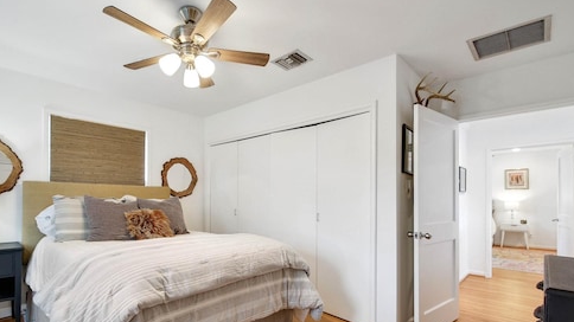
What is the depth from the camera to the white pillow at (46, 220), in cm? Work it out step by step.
Edges: (49, 205), (49, 236)
True span across the line of sight: about 29.2 cm
Apparent span = 236 - 205 = 31 px
Focal length: about 290 px
Distance = focal length * true span / apparent span = 290 * 29.2 / 31 = 273.2 cm
